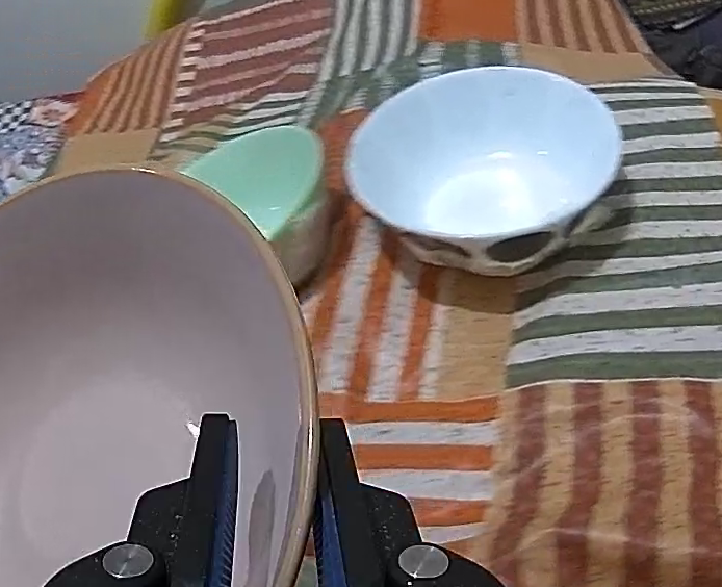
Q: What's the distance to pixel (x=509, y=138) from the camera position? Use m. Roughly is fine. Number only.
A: 0.36
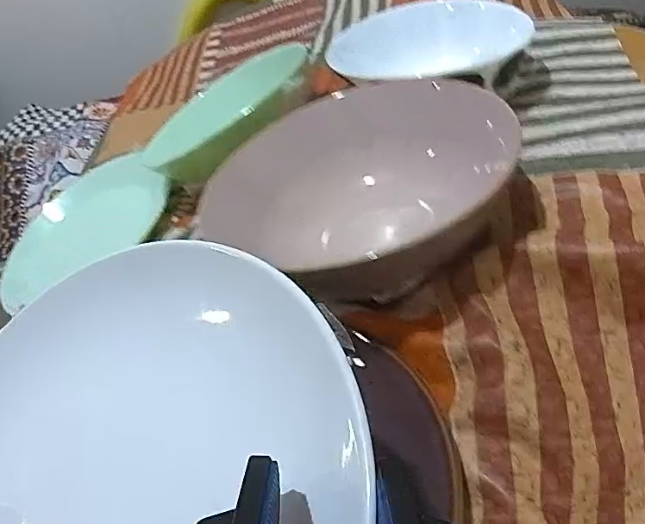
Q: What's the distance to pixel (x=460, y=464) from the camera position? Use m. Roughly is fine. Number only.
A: 0.17
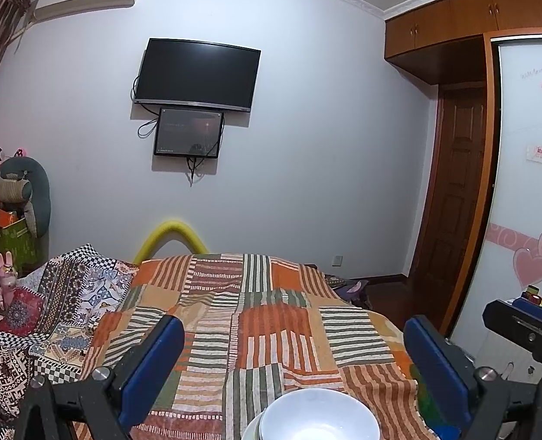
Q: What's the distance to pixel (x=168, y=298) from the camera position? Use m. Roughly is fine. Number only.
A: 0.75
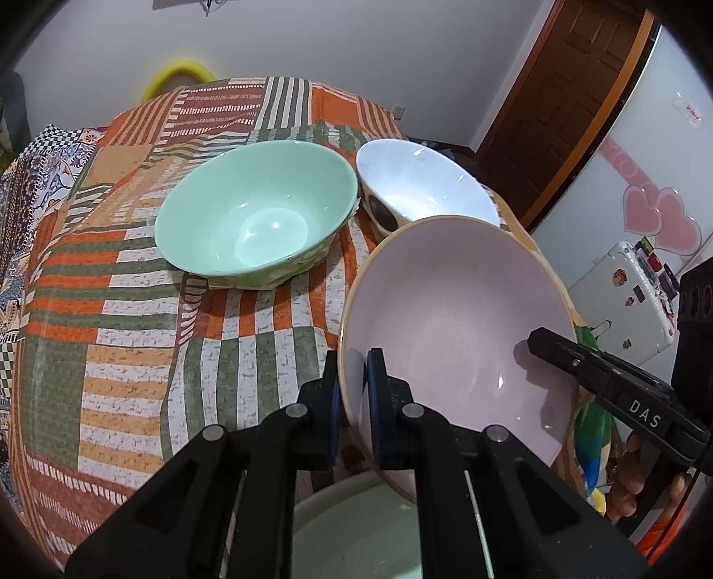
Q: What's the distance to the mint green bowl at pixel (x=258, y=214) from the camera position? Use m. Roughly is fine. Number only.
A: 0.21
